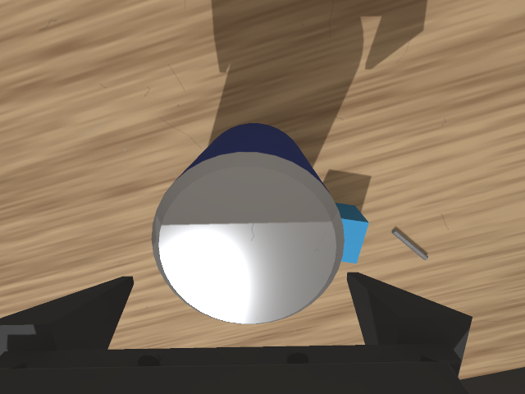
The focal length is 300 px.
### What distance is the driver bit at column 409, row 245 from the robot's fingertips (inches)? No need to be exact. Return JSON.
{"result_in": 7}

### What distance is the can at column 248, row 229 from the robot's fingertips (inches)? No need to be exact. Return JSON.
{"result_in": 1}

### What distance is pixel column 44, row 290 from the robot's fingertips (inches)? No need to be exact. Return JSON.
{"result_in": 9}

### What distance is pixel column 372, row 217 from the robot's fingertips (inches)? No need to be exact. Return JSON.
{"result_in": 6}

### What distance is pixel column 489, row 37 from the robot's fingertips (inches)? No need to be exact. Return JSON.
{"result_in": 8}

